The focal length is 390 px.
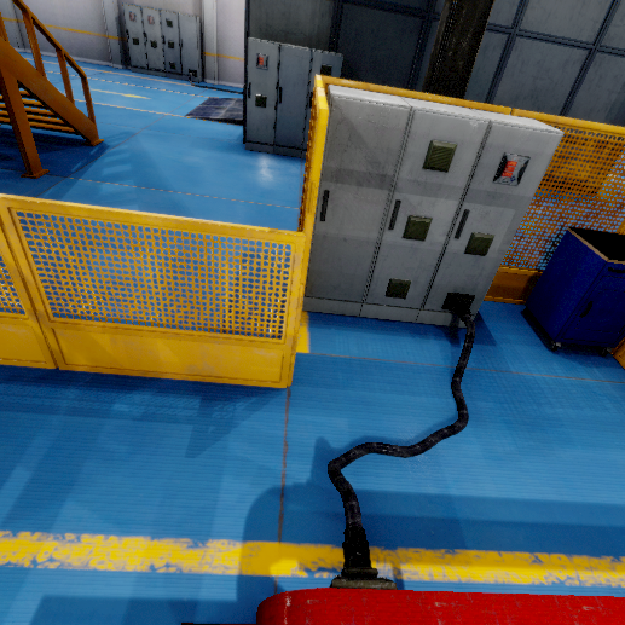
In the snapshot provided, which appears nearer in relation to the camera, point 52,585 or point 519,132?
point 52,585

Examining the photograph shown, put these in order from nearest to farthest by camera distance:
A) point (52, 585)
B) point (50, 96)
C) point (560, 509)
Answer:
point (52, 585)
point (560, 509)
point (50, 96)

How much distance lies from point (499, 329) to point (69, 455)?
468 centimetres

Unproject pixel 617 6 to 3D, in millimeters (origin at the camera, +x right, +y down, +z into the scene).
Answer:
(6679, -6650, 8890)

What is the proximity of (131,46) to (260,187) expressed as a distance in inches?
546

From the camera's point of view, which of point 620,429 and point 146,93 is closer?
point 620,429

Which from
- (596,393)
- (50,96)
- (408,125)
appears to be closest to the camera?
(408,125)

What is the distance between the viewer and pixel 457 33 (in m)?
4.45

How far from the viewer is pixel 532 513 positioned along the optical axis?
2.80 metres

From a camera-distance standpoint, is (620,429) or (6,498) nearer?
(6,498)

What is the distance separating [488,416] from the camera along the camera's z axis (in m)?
3.57

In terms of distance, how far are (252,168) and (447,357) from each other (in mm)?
6487

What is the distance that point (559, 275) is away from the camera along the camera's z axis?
15.0 ft

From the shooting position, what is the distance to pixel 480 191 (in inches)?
149

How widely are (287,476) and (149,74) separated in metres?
19.7

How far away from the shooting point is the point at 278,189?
26.1 feet

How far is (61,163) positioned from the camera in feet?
24.4

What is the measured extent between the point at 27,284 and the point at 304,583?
2822 mm

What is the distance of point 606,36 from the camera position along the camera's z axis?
9.23 meters

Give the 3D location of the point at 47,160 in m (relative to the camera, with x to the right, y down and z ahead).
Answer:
(-4.88, -2.78, 7.49)

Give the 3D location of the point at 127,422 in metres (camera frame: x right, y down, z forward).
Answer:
(-1.46, 0.88, 3.02)

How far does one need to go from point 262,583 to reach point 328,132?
3.46 meters

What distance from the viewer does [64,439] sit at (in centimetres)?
283
